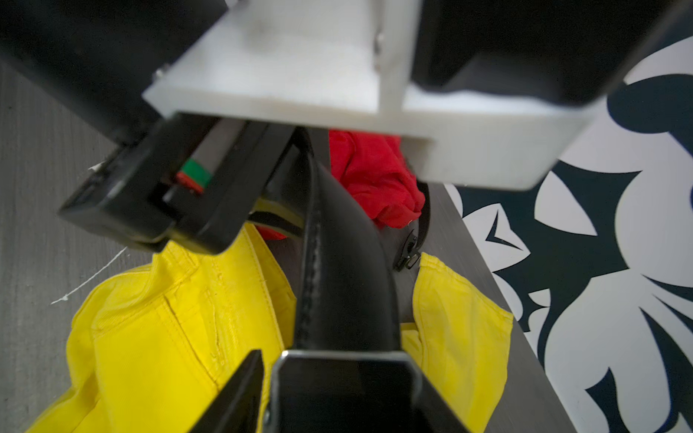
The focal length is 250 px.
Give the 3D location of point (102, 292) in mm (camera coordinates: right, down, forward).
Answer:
(-229, 66, 219)

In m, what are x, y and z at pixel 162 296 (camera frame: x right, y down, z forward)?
(-0.175, 0.070, 0.225)

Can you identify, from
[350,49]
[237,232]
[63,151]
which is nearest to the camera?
[350,49]

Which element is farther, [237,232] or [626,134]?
[626,134]

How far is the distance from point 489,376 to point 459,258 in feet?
0.60

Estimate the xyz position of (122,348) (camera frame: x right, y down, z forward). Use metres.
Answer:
(-0.193, 0.106, 0.202)

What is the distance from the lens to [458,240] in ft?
1.69

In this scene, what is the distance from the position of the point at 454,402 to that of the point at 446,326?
0.296 feet

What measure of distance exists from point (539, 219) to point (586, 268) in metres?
0.10

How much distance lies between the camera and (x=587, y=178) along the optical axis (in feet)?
1.39

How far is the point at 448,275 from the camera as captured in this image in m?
0.45

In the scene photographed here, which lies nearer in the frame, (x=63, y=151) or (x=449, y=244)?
(x=63, y=151)

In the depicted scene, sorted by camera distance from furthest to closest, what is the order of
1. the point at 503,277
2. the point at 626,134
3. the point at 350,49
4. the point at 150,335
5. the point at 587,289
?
the point at 503,277
the point at 587,289
the point at 626,134
the point at 150,335
the point at 350,49

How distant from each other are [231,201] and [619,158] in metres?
0.55

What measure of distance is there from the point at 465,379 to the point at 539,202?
1.071 feet

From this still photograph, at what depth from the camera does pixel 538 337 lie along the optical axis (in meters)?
0.49

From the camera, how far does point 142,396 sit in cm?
19.5

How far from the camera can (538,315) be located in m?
0.49

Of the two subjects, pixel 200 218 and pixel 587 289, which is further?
pixel 587 289

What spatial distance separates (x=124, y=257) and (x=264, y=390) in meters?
0.28

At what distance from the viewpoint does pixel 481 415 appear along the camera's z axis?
348 millimetres

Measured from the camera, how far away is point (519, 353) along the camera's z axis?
0.45 m

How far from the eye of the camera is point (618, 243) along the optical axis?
403mm
